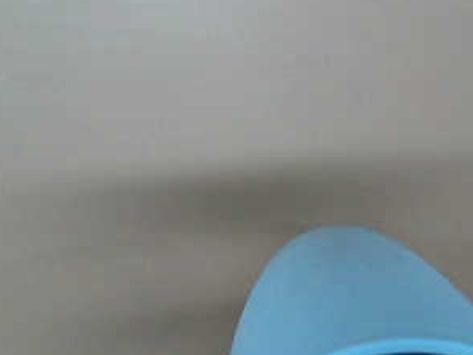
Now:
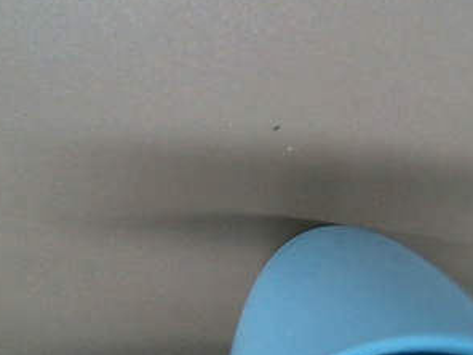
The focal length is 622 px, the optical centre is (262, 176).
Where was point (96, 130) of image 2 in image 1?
out of view
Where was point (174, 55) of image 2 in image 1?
out of view
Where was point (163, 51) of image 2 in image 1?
out of view
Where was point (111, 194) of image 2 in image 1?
out of view
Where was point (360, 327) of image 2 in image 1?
moved
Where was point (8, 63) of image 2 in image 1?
out of view
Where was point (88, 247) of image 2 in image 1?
out of view
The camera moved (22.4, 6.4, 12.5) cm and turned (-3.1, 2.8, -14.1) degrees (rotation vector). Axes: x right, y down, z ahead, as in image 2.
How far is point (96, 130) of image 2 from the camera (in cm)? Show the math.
Match in image 1: out of view, so can't triangulate
Estimated depth ≈ 19.2 cm
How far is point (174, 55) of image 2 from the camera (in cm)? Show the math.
Match in image 1: out of view, so can't triangulate
Estimated depth ≈ 18.7 cm
